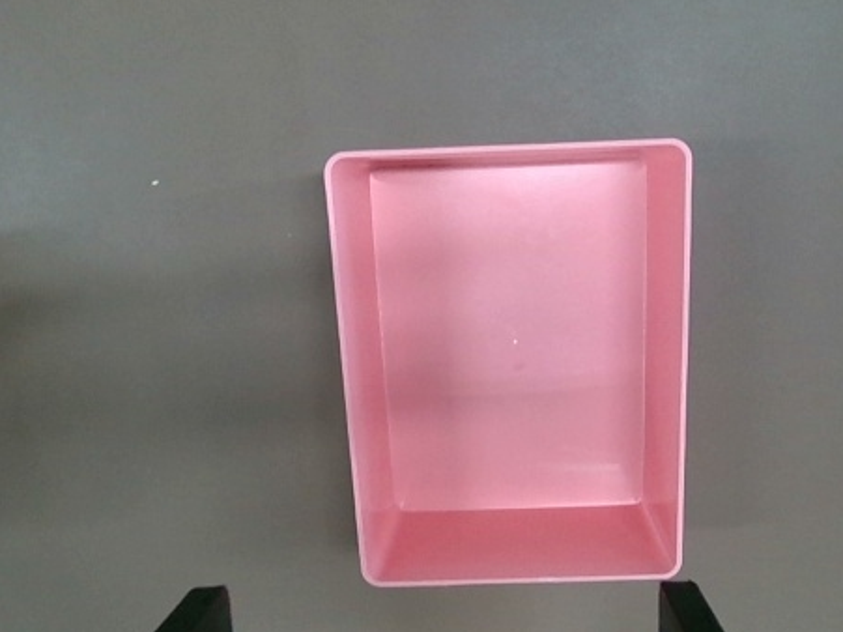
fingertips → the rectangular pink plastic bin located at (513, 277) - 17.4 inches.
